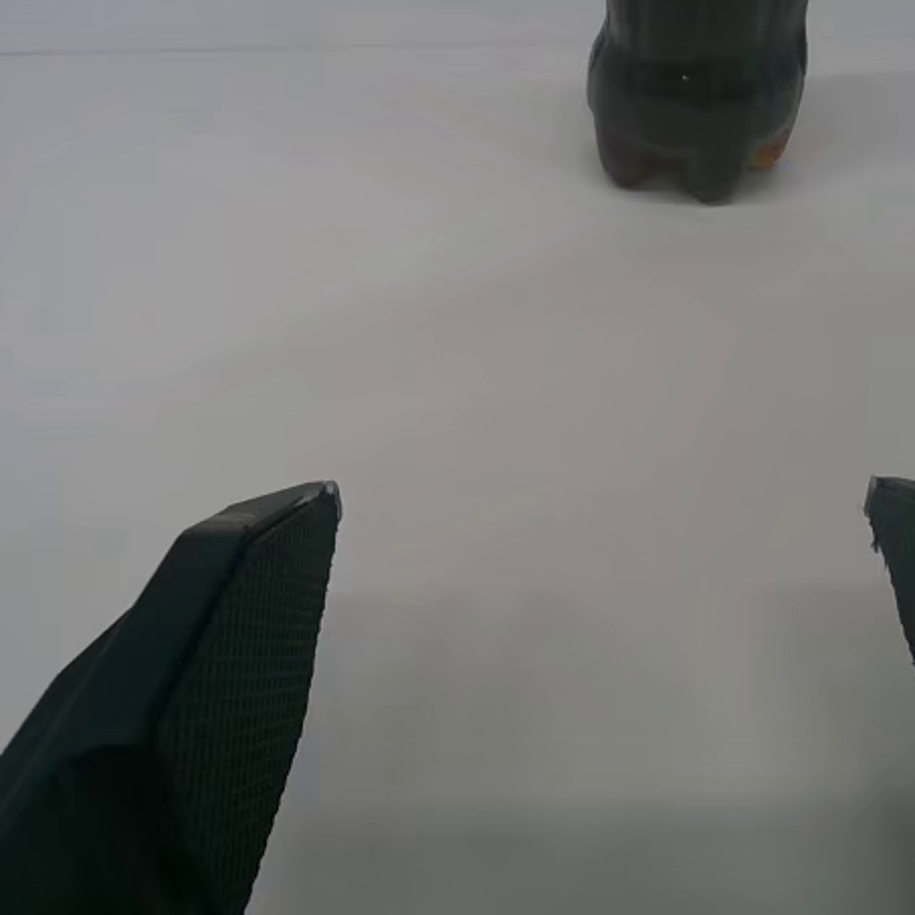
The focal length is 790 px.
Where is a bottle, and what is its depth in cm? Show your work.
Pixel: (695, 81)
Edge pixels: (592, 55), (803, 79)
Size in the image = √((803 − 592)² + (79 − 55)²) = 212 px
Physical size ≈ 5.5 cm
Depth = focal length × physical size / size in the image = 790 × 5.5 / 212 = 20.5 cm
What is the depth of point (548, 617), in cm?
13.0
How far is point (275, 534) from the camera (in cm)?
7.9
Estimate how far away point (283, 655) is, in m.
0.081
